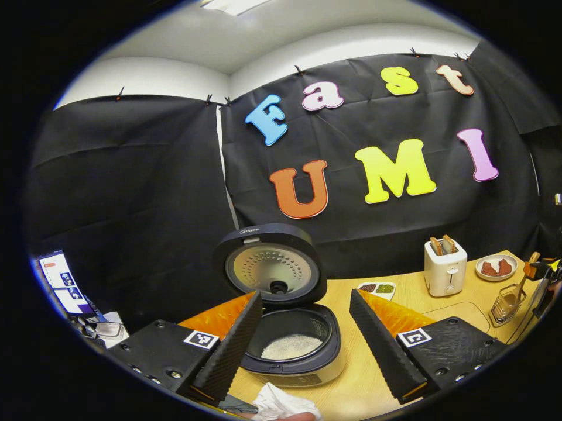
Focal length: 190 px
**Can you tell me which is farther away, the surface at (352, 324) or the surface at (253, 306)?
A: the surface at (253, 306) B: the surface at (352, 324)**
B: the surface at (352, 324)

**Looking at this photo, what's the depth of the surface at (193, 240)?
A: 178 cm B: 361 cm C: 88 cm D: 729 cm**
C: 88 cm

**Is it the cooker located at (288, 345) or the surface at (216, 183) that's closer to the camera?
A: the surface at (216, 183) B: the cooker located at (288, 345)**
B: the cooker located at (288, 345)

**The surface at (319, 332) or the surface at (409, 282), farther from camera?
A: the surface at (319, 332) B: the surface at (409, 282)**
B: the surface at (409, 282)

